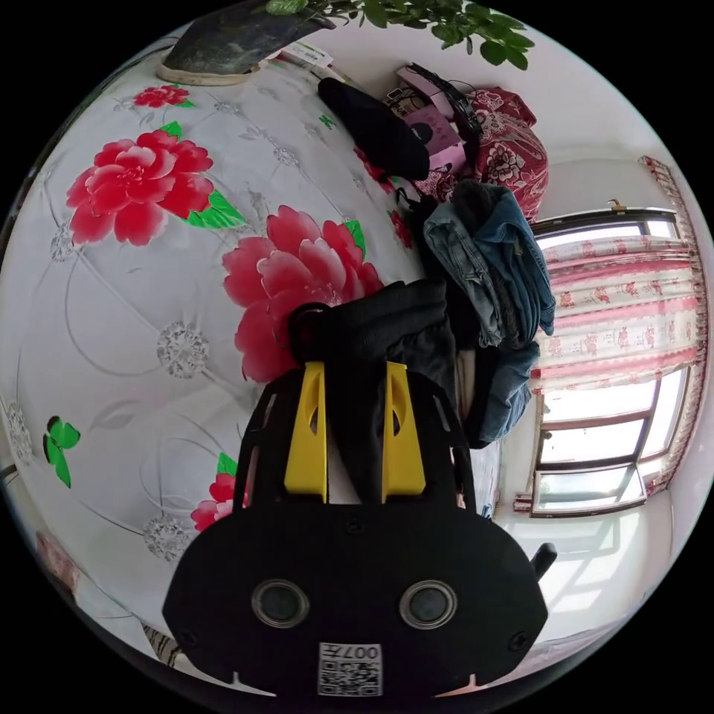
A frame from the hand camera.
What depth does the camera see the spot at 455,278 at?
Options: 17.2 centimetres | 4.7 centimetres | 33.0 centimetres | 9.0 centimetres
Answer: 33.0 centimetres
Seen from the camera, which is farther off, the spot at 531,416 or the spot at 476,345?
Options: the spot at 476,345 | the spot at 531,416
Answer: the spot at 531,416
How far do you reckon the spot at 455,278 is from the spot at 492,472?
Options: 143.6 centimetres | 88.8 centimetres
Answer: 143.6 centimetres
The spot at 500,514 or the spot at 491,418: which one is nearer the camera?
Options: the spot at 491,418 | the spot at 500,514
Answer: the spot at 491,418
